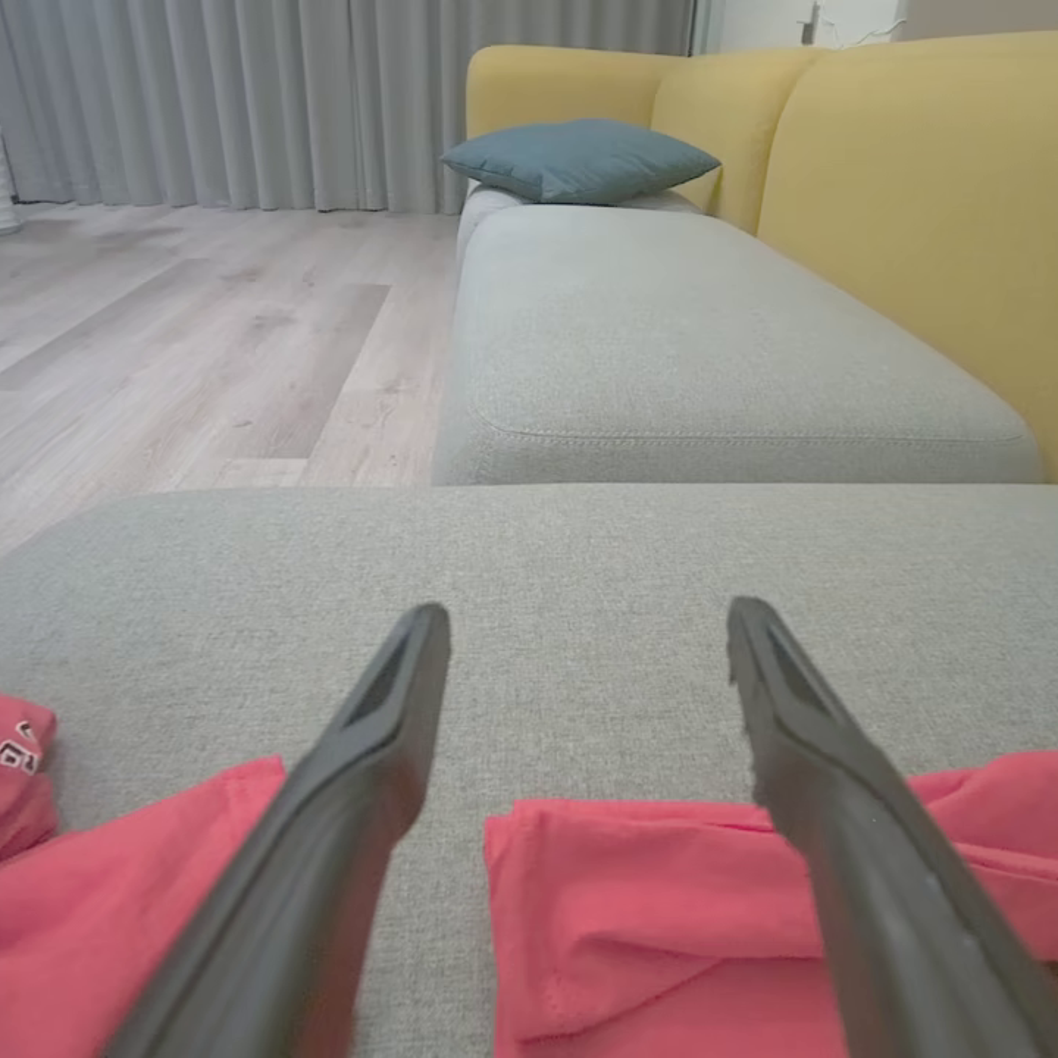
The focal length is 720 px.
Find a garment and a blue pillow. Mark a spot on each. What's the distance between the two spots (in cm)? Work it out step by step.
Garment: at (673, 911), depth: about 18.7 cm
Blue pillow: at (579, 157), depth: about 152.7 cm
Difference across the image: about 96.1 cm
Depth difference = 152.7 - 18.7 = 134.0 cm
Total distance = sqrt(difference across the image^2 + depth difference^2) = sqrt(96.1^2 + 134.0^2) = 164.9 cm
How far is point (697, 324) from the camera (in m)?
0.748
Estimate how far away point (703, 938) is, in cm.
18.5
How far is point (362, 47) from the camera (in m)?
3.011
